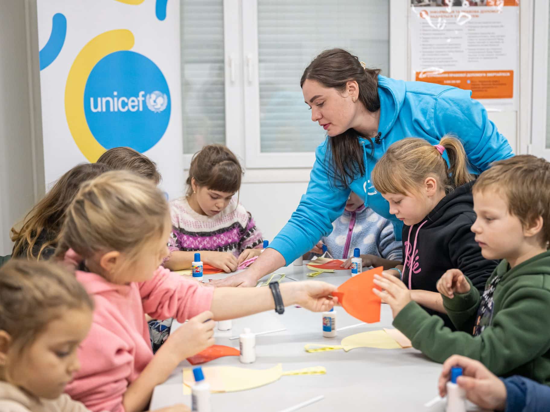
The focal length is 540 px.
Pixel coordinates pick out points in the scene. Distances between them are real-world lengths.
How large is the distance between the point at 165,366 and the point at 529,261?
911 millimetres

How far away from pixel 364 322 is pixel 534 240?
1.77 ft

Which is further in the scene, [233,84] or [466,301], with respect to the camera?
[233,84]

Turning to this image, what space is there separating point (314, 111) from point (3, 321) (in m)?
1.72

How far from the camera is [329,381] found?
1275 millimetres

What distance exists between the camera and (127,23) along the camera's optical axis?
11.3 ft

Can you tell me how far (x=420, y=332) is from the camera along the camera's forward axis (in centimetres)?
132

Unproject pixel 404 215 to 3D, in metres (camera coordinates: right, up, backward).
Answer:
(0.46, -0.03, -1.89)

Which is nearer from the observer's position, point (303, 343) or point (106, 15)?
point (303, 343)

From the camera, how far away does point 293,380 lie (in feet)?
4.24

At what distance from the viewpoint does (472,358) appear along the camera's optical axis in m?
1.22

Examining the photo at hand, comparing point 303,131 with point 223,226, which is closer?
point 223,226

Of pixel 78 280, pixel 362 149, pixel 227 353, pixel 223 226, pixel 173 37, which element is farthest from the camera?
pixel 173 37

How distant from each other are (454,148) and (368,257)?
0.88 meters

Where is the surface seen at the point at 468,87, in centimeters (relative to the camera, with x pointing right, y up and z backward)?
(150, 92, -413)

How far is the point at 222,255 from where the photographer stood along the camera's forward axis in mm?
2613

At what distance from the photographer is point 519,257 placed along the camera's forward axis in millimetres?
1350

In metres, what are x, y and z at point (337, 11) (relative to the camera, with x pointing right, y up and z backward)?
(0.48, 1.48, -4.09)

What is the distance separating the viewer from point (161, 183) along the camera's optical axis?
3.50 m

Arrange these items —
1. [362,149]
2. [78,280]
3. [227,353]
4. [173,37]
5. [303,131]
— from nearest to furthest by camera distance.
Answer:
[78,280]
[227,353]
[362,149]
[173,37]
[303,131]

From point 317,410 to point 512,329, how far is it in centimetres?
47

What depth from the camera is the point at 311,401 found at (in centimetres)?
116

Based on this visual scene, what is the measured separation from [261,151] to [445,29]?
168cm
